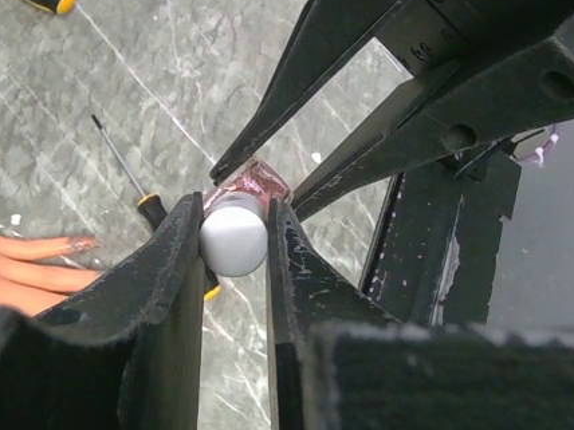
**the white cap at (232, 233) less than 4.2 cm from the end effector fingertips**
Yes

